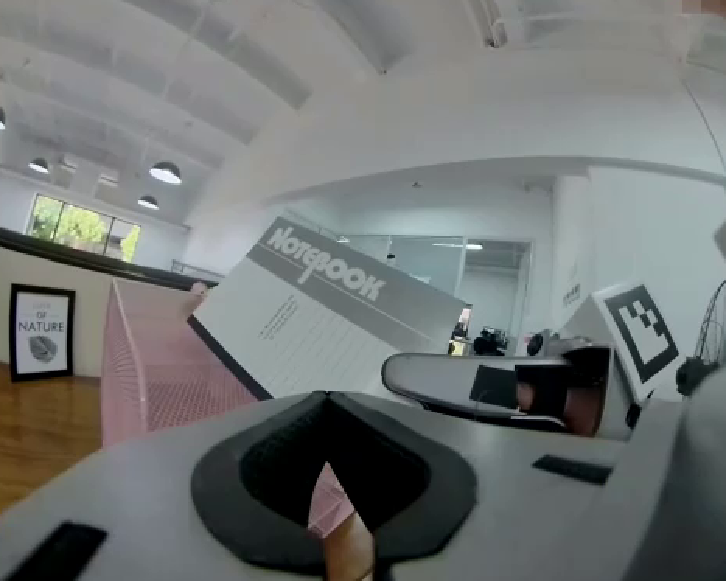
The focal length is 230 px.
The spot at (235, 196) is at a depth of 328.5 cm.
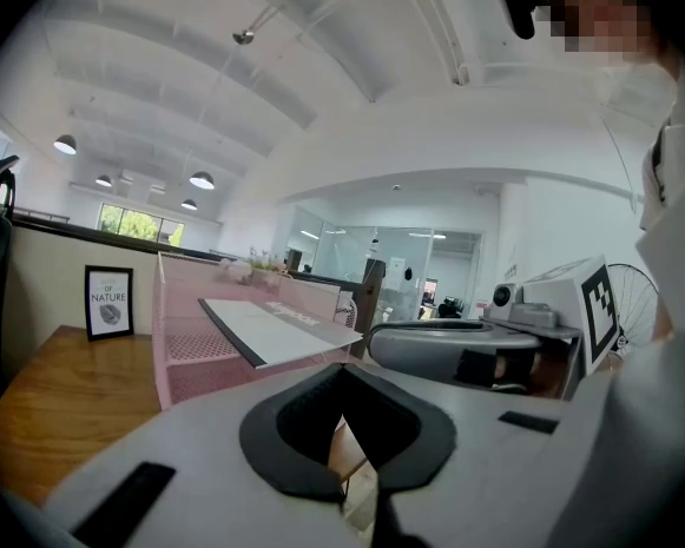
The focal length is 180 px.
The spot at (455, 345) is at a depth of 8.4 cm.
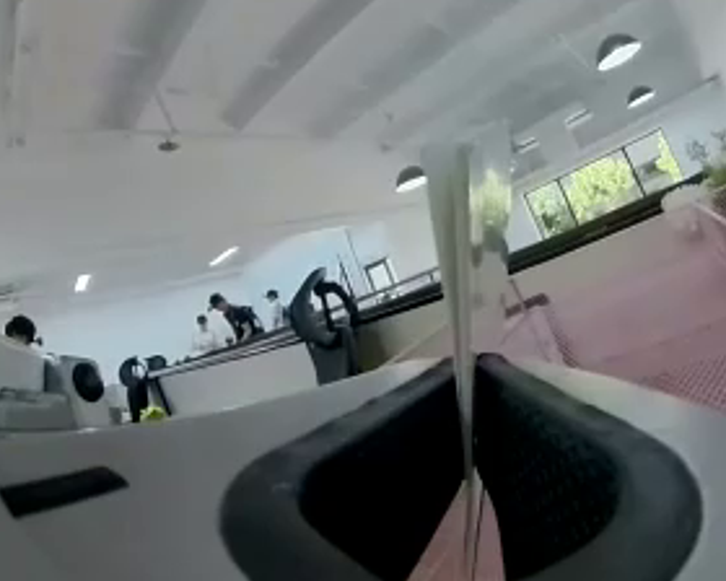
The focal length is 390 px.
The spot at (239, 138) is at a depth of 474.6 cm.
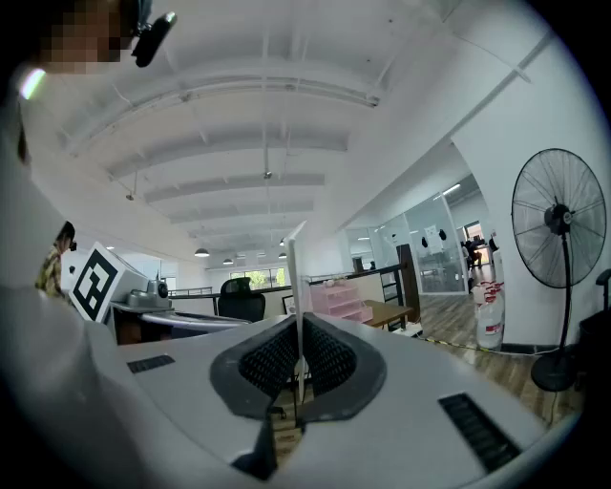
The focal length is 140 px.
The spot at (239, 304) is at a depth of 107.3 cm.
